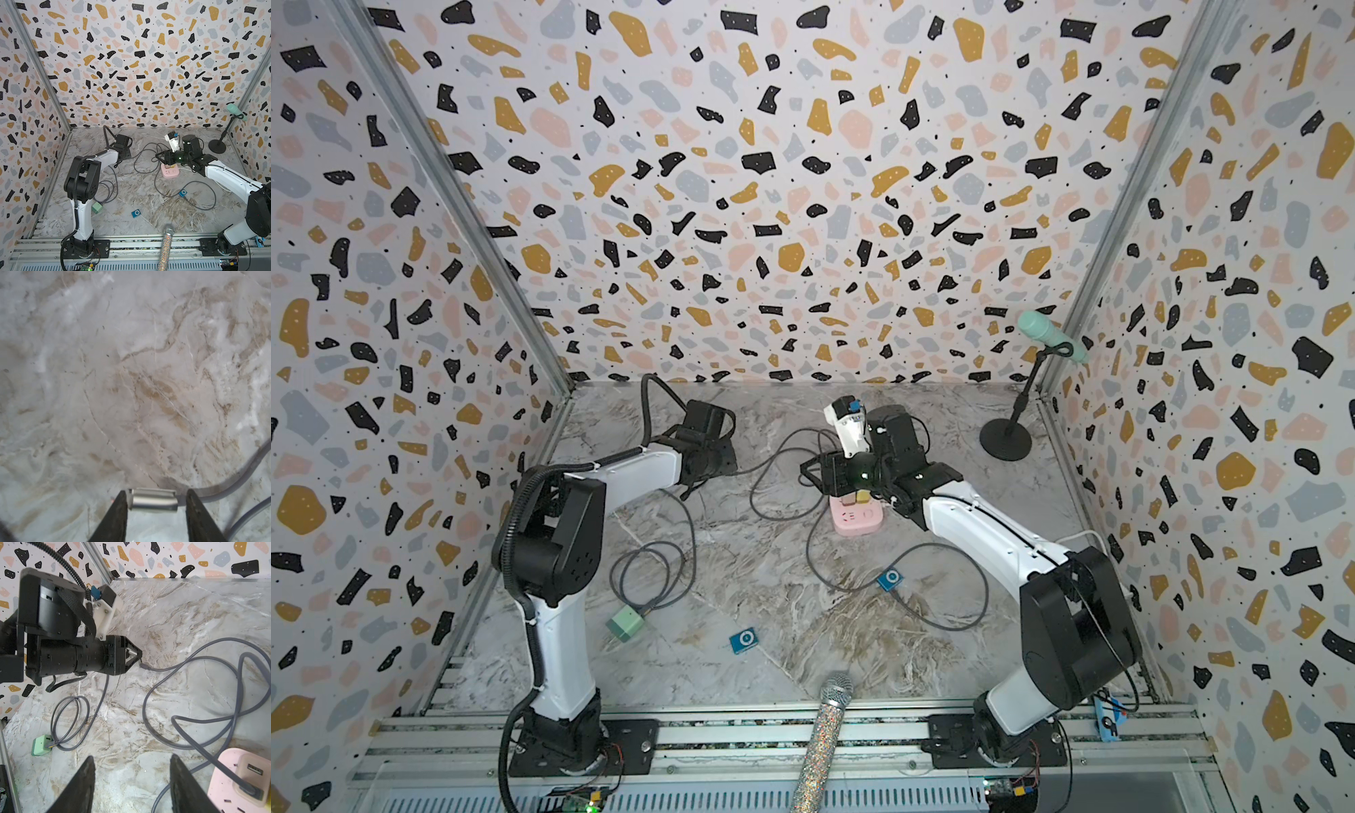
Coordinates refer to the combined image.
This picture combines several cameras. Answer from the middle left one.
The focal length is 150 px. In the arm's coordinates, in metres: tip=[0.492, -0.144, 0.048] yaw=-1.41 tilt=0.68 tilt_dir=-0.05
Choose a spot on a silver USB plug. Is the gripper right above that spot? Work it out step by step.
Silver USB plug: pixel (154, 502)
Where the gripper would land: (156, 498)
Gap right in the image ≈ -0.002 m
Gap up in the image ≈ 0.000 m
Image right, in the arm's axes = (cos(yaw), sin(yaw)) = (cos(-1.41), sin(-1.41)) = (0.160, -0.987)
Image up, in the arm's axes = (-sin(yaw), cos(yaw)) = (0.987, 0.160)
Move = gap right × image right + gap up × image up = -0.002 × (0.160, -0.987) + 0.000 × (0.987, 0.160) = (0.000, 0.002) m
Target = tip + move = (0.492, -0.144) + (0.000, 0.002) = (0.492, -0.142) m
Distance to move = √(0.000² + 0.002²) = 0.002 m
Lined up (within 0.02 m)? 0.002 < 0.02, so yes
